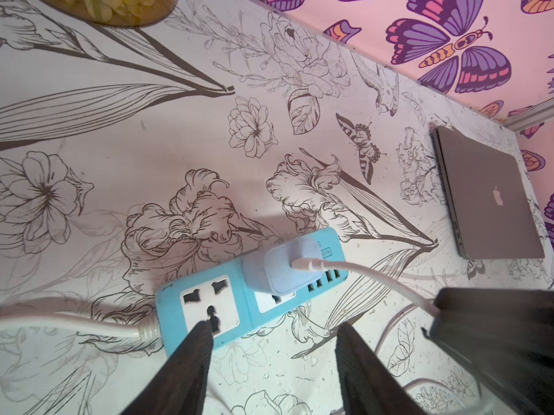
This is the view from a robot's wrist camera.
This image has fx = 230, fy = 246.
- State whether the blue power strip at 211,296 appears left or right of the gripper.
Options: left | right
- left
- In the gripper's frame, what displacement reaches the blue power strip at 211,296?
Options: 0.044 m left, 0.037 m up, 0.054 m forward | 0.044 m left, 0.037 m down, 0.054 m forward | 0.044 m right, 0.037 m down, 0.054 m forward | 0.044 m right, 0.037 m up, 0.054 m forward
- 0.044 m left, 0.037 m down, 0.054 m forward
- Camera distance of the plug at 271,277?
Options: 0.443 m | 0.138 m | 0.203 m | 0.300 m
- 0.138 m
